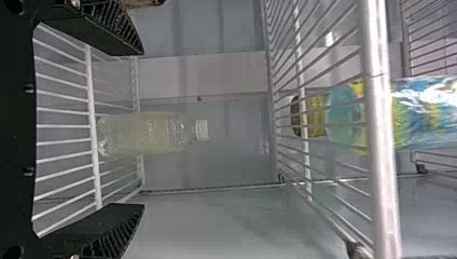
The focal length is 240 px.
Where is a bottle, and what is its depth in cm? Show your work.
Location: (140, 133)
Edge pixels: (151, 112), (154, 153)
Size in pixels = √((154 - 151)² + (153 - 112)²) = 41 px
True size ≈ 5.8 cm
Distance from the camera = focal length × true size / size in pixels = 240 × 5.8 / 41 = 34.0 cm
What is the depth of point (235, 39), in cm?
50.1
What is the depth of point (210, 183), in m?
0.492
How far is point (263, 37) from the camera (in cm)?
50.2
